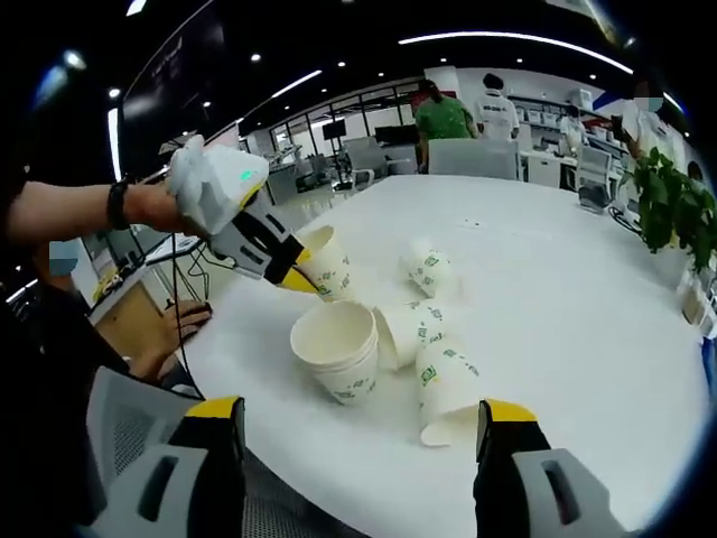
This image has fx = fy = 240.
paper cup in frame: YES
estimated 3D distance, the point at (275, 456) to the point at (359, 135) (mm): 5207
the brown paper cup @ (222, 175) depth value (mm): no brown paper cup in view
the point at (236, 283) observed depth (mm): 517
